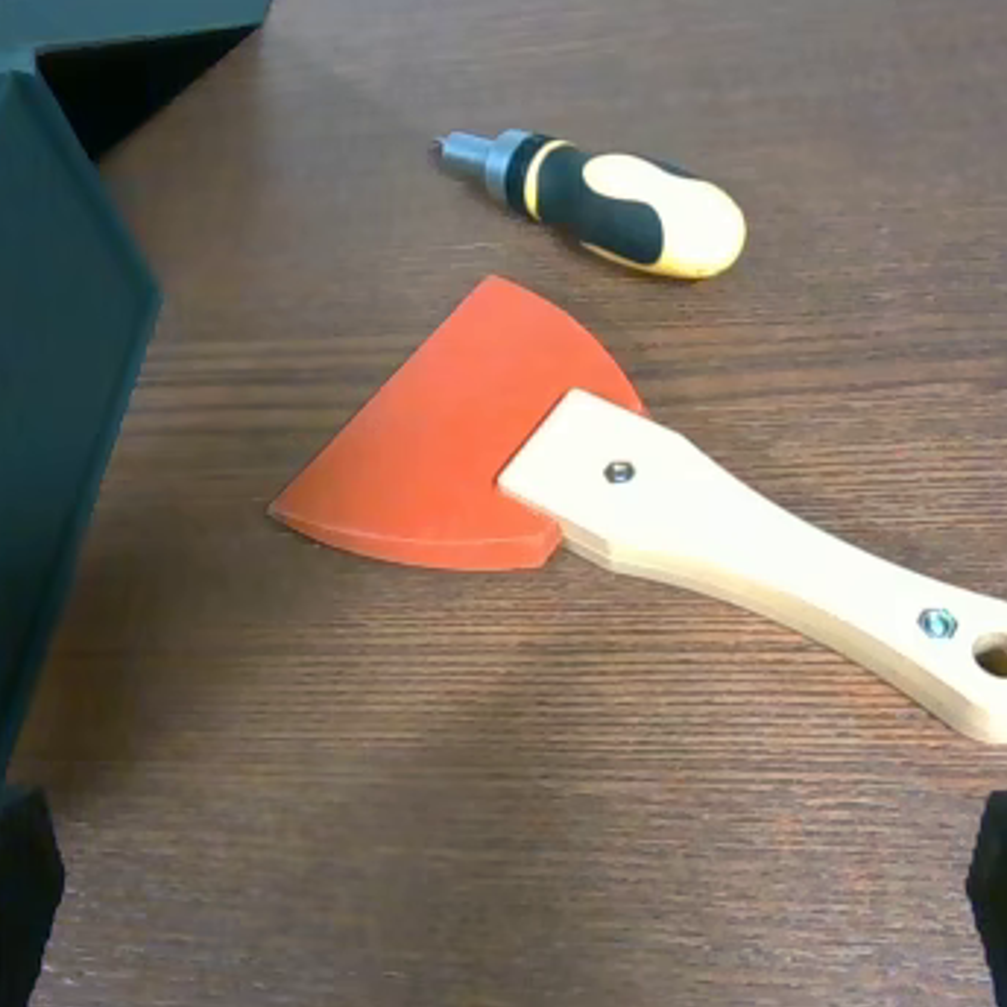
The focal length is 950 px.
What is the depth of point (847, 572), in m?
0.201
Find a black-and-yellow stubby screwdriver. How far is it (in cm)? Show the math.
Pixel: (654, 218)
Endpoints: (577, 241), (598, 156)
Apparent size = √((598 − 577)² + (241 − 156)²) = 88 px
Physical size ≈ 2.4 cm
Distance = focal length × physical size / apparent size = 950 × 2.4 / 88 = 25.9 cm
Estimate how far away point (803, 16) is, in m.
0.354
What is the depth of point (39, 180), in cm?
24.7
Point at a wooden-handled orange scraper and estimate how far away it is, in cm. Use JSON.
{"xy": [504, 458], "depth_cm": 23.7}
